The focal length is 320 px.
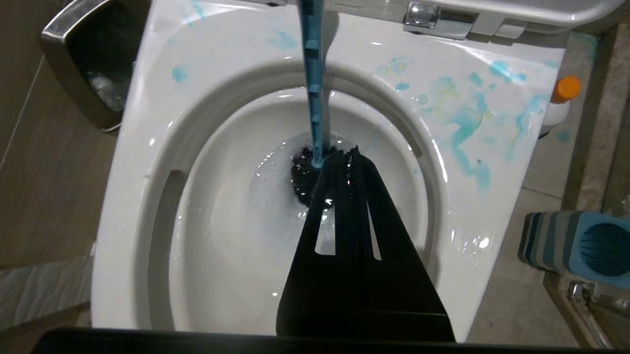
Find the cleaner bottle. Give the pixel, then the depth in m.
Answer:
[561, 100], 0.423 m

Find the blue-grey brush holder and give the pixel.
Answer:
[574,240]

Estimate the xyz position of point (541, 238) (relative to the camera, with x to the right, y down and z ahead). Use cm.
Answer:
(40.6, 11.0, 56.3)

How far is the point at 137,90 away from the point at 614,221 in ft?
2.20

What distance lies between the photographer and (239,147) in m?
0.41

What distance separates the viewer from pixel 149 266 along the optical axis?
0.33 m

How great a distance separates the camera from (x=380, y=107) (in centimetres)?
34.4

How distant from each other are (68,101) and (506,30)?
68.7 centimetres

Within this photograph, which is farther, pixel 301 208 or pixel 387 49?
pixel 301 208

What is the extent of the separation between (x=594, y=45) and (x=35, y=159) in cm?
111.7

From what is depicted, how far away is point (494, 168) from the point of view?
0.908 ft

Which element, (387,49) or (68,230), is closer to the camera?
(387,49)

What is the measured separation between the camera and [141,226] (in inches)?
12.43

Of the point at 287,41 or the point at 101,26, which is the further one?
the point at 101,26

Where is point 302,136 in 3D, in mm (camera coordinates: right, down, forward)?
(-19, -54, 421)

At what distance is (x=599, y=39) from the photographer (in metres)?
0.66

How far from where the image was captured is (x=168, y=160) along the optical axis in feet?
1.08

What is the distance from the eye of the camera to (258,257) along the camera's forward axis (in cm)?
43.4

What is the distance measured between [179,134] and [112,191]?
0.09 metres
